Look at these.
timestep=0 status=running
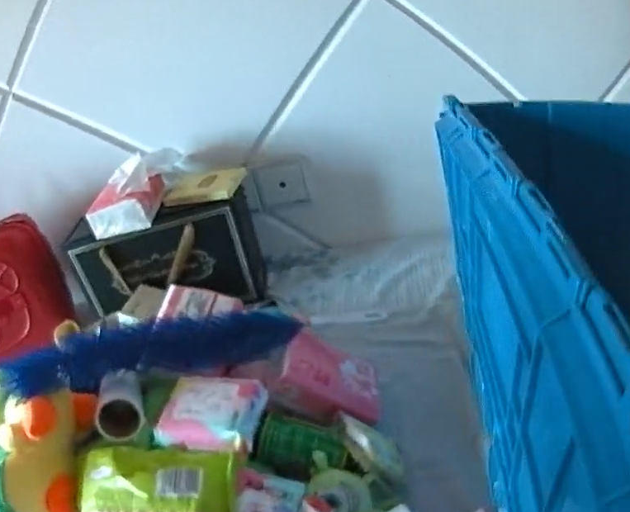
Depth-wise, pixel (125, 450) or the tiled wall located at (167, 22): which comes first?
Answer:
Pixel (125, 450), it seems.
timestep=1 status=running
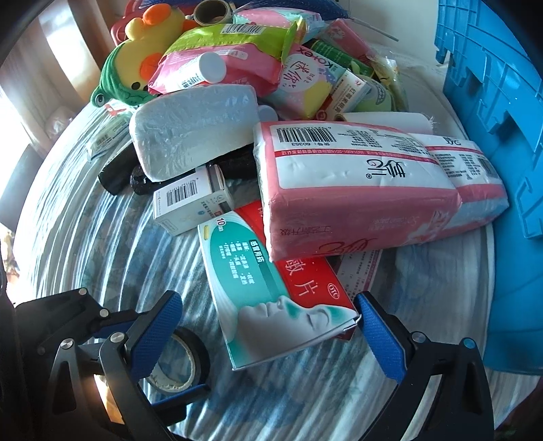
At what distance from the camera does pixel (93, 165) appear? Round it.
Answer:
Around 9 inches.
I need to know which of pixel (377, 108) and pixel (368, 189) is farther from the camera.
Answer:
Pixel (377, 108) is more distant.
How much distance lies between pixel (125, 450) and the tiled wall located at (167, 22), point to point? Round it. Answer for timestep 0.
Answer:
They're about 25 inches apart.
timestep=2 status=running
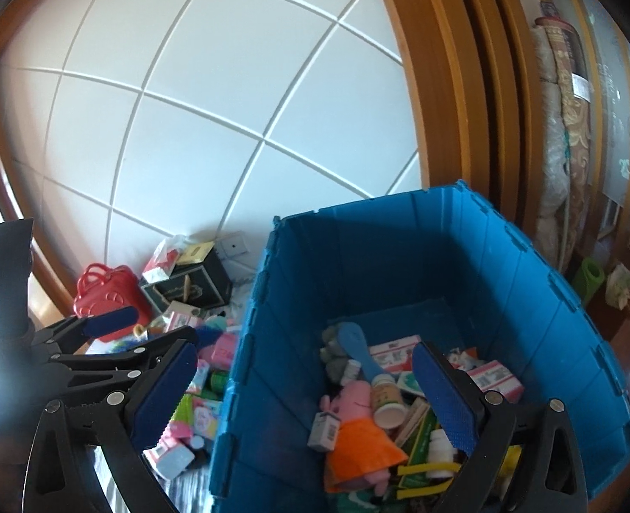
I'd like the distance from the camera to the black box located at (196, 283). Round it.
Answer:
30 inches or so.
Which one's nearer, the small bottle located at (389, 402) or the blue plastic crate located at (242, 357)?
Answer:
Looks like the blue plastic crate.
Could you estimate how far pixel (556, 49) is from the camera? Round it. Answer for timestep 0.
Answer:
29 inches, roughly.
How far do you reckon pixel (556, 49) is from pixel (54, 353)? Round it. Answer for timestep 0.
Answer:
Around 34 inches.
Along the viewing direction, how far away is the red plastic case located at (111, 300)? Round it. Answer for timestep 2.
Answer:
Depth: 28 inches.
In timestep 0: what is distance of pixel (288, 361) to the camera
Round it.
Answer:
About 20 inches from the camera.
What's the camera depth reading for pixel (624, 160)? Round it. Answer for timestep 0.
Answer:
It's 21 inches away.
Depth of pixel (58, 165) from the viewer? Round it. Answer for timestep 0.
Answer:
I'd say 32 inches.
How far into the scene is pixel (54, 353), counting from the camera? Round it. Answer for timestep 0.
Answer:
Close to 17 inches.
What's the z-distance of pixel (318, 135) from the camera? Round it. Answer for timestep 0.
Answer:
About 32 inches from the camera.
